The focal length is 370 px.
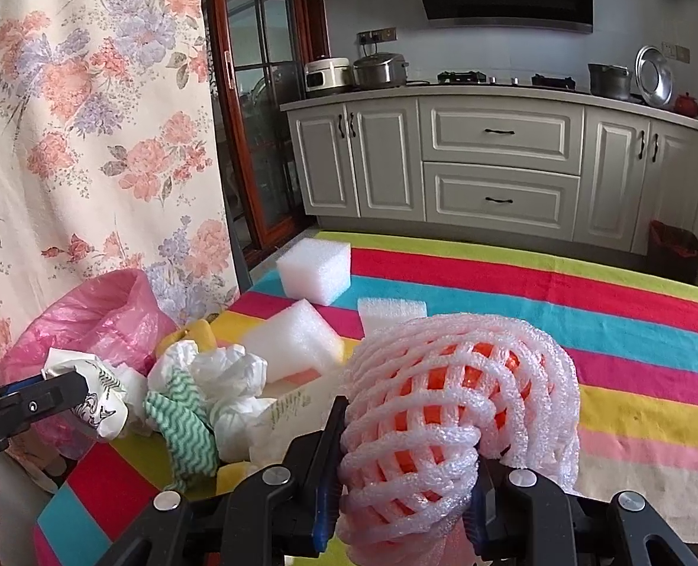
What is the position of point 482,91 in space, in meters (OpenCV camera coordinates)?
(0.535, -0.837, 1.332)

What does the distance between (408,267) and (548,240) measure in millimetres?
1387

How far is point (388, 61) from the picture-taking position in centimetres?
169.2

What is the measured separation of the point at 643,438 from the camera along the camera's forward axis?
186mm

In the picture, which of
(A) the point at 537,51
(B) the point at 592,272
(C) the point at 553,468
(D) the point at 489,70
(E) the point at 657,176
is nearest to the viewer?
(C) the point at 553,468

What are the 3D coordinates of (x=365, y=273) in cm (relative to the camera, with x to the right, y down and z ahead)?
(2.1, -1.2, 45.5)

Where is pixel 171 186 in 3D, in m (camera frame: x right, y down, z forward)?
(-0.339, -0.186, 0.620)

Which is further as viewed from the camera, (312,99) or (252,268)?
(252,268)

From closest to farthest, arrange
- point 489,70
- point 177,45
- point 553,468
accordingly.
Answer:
point 553,468
point 177,45
point 489,70

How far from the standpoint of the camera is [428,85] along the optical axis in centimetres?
148.0

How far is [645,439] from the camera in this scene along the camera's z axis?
18.5 cm

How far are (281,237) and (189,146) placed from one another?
156.4 cm

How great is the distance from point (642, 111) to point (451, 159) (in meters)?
0.914

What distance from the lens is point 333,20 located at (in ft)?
6.483

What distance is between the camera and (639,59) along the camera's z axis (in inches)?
37.39

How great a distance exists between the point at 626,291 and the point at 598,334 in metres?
0.101

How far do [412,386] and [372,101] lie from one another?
1782 millimetres

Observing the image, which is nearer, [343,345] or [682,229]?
[343,345]

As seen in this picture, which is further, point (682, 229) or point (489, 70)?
point (489, 70)

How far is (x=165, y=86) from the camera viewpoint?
549 mm

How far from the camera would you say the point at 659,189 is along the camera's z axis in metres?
1.099

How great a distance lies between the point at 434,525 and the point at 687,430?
0.265m

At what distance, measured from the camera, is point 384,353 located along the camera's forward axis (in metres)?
0.110
